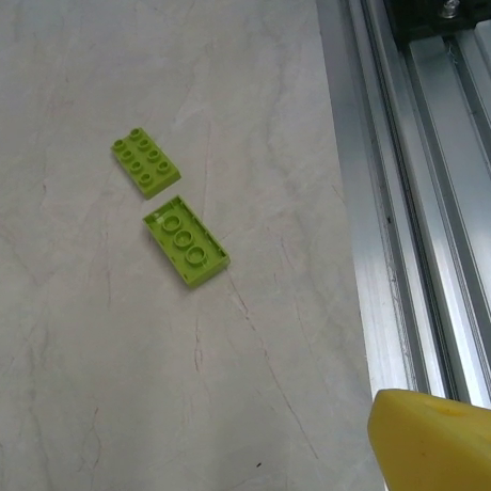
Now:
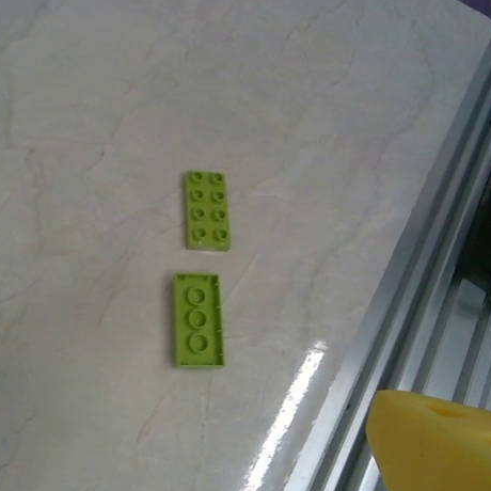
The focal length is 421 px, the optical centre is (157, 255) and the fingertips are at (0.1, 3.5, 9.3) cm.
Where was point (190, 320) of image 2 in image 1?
[178, 244]
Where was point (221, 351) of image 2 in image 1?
[218, 247]
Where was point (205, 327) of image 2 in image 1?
[194, 240]
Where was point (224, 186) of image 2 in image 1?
[145, 135]
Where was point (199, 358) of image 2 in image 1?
[205, 267]
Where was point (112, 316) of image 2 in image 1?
[117, 289]
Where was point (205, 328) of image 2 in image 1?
[194, 240]
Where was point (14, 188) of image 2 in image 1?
out of view
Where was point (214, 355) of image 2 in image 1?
[216, 256]
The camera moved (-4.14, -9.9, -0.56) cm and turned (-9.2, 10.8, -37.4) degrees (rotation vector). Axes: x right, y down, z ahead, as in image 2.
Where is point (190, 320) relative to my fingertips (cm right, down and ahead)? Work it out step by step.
In image 1: (178, 244)
Lens distortion: small
With the camera's turn undone = (178, 244) rotated by (9.2, -10.8, 37.4) degrees = (128, 170)
Shift in y = 170 - 320 = -150 px
Pixels from centre = 170 - 255 = -85 px
Depth = (focal length * move down - pixels from centre * move ahead) / shift = (421 * (-9.9) - (-85) * (-0.56)) / (-150) = (-4167.9 - 47.6) / (-150) = -4215.5 / (-150) = 28.1 cm
Right of the camera = (x - centre x) * depth / focal length = (190 - 157) * 28.1 / 421 = 2.2 cm
Down from the camera = (y - centre y) * depth / focal length = (320 - 255) * 28.1 / 421 = 4.3 cm
From the fingertips = (right, down, depth) - fingertips = (2.2, 4.3, 28.1) - (0.1, 3.5, 9.3) = (2.1, 0.8, 18.8) cm
Would closing now pinch that exact spot? no
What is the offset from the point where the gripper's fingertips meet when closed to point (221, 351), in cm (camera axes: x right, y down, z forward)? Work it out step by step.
In image 1: (218, 247)
Lens distortion: small
With the camera's turn undone = (218, 247) rotated by (9.2, -10.8, 37.4) degrees = (158, 197)
Shift in y = 197 - 351 = -154 px
Pixels from centre = 197 - 255 = -58 px
Depth = (focal length * move down - pixels from centre * move ahead) / shift = (421 * (-9.9) - (-58) * (-0.56)) / (-154) = (-4167.9 - 32.48) / (-154) = -4200.38 / (-154) = 27.3 cm
Right of the camera = (x - centre x) * depth / focal length = (221 - 157) * 27.3 / 421 = 4.2 cm
Down from the camera = (y - centre y) * depth / focal length = (351 - 255) * 27.3 / 421 = 6.2 cm
From the fingertips = (right, down, depth) - fingertips = (4.2, 6.2, 27.3) - (0.1, 3.5, 9.3) = (4.1, 2.7, 18.0) cm
Would closing now pinch that exact spot? no
